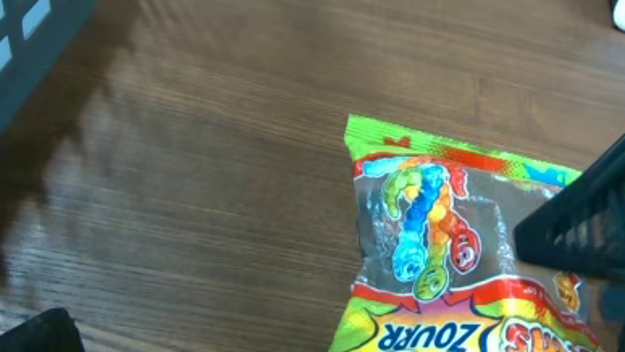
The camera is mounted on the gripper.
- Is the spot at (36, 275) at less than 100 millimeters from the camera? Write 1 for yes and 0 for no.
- 0
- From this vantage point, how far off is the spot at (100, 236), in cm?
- 24.2 centimeters.
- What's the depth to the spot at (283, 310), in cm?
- 23.3 centimeters.
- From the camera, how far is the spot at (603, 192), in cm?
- 17.2 centimeters.
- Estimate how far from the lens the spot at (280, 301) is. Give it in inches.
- 9.2 inches.
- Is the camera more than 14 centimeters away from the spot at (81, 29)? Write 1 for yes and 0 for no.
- 1
